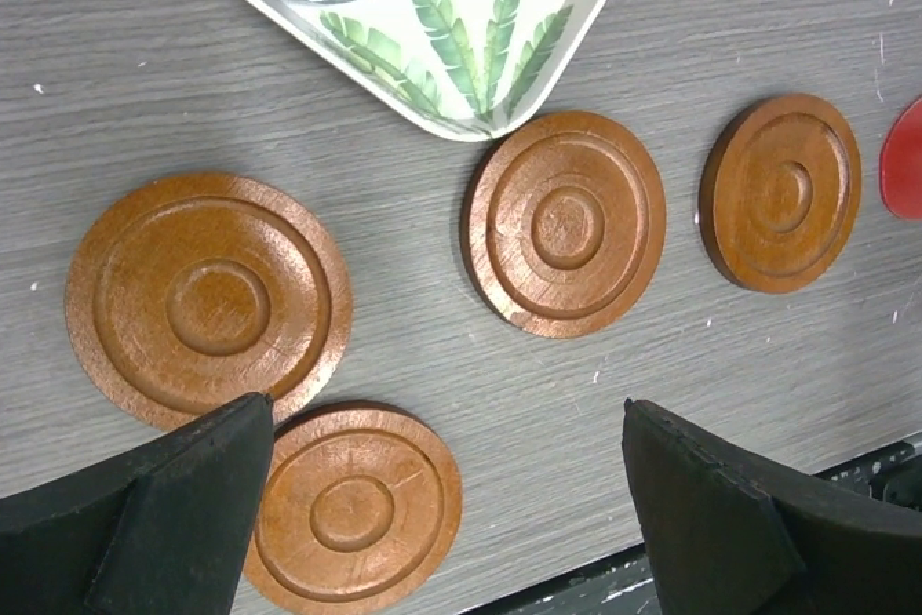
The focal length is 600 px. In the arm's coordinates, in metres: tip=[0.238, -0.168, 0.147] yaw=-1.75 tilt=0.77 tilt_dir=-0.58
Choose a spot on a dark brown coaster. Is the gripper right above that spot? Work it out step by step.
Dark brown coaster: at (360, 502)
Spot straight below the gripper: (351, 328)
Error right in the picture ≈ 0.004 m
Error up in the picture ≈ -0.087 m
Picture right, in the arm's axes = (cos(yaw), sin(yaw)) = (cos(-1.75), sin(-1.75)) = (-0.178, -0.984)
Picture up, in the arm's axes = (-sin(yaw), cos(yaw)) = (0.984, -0.178)
Move = error right × picture right + error up × picture up = 0.004 × (-0.178, -0.984) + (-0.087) × (0.984, -0.178) = (-0.086, 0.012) m
New position = tip + move = (0.238, -0.168) + (-0.086, 0.012) = (0.152, -0.156) m
Length of the move = √((-0.086)² + 0.012²) = 0.087 m
Lined up (within 0.02 m)? 0.087 ≥ 0.02, so no
